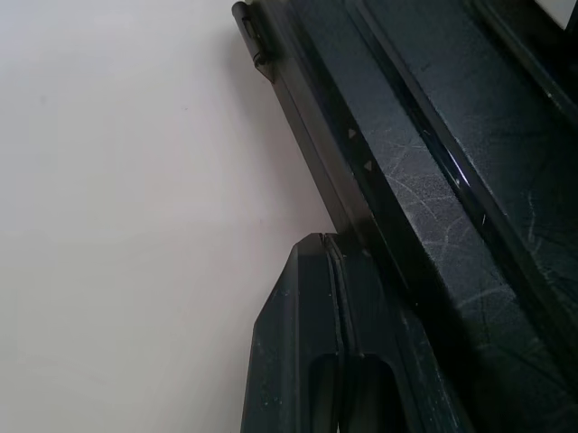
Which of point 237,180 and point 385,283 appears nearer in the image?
point 385,283

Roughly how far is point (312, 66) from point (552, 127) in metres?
0.057

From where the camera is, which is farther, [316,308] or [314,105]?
[314,105]

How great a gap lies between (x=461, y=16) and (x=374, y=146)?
48 mm

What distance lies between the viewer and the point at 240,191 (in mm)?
110

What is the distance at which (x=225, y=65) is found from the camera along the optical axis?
0.131m

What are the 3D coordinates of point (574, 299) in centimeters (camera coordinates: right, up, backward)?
(5.0, -1.4, -6.1)

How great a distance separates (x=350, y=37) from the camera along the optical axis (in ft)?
0.295

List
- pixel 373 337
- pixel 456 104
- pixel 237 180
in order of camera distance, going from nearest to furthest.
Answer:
1. pixel 373 337
2. pixel 456 104
3. pixel 237 180

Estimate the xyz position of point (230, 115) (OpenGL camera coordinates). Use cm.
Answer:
(-2.0, 3.5, -12.2)

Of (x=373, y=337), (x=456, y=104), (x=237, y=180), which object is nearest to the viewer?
(x=373, y=337)

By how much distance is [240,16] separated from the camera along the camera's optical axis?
11.5cm

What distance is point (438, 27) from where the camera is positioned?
0.089 m

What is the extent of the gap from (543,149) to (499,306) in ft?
0.120

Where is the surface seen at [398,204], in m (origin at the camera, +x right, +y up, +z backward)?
(0.022, 0.003, -0.071)

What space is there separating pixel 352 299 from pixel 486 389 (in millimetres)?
27

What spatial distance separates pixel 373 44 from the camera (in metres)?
0.088

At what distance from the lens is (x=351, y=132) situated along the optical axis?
80mm

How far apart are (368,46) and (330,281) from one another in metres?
0.060

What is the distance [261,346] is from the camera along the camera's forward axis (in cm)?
5.9

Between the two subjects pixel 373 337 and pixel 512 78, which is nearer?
pixel 373 337

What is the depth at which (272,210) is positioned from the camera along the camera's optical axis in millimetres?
107

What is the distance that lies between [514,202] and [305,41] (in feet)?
0.209
